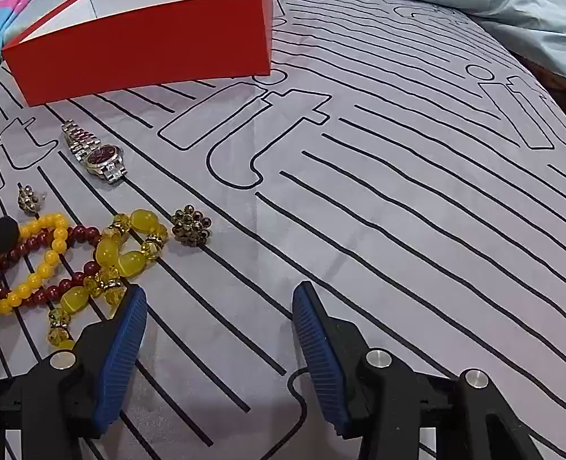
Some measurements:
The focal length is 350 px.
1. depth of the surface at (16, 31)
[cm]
34.9 cm
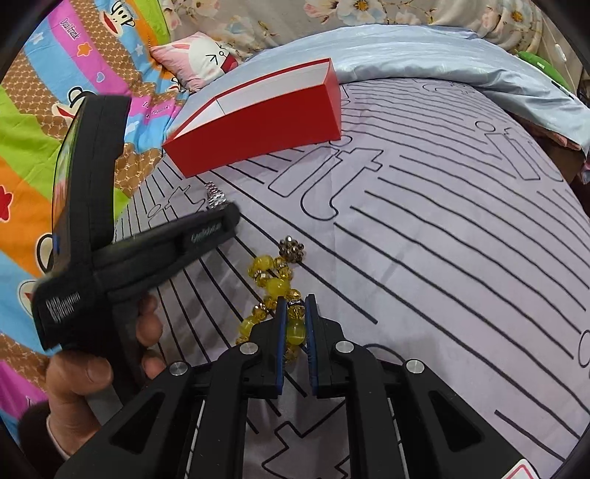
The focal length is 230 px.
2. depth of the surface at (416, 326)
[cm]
10.4 cm
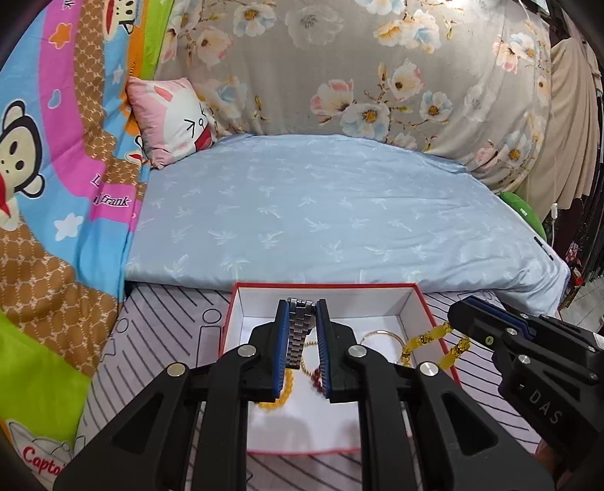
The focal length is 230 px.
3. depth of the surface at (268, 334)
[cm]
9.2 cm
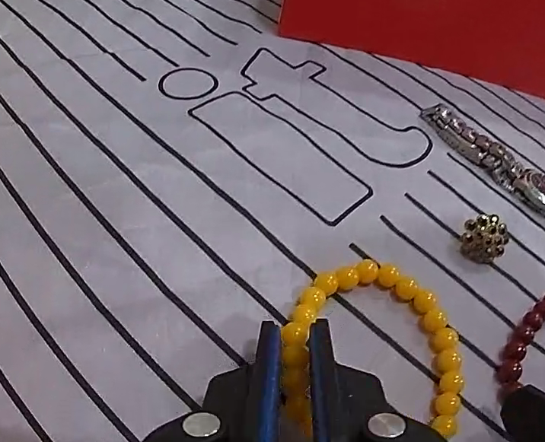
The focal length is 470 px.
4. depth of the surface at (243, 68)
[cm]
21.1 cm
